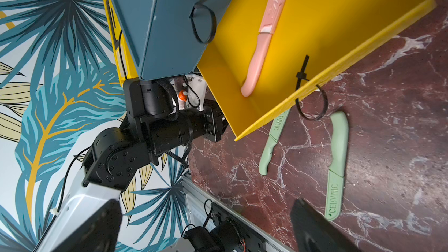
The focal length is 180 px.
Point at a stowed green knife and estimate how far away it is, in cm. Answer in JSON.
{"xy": [340, 122], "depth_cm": 24.3}
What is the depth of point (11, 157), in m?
0.47
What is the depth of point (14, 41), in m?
0.48
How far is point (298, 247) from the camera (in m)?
0.09
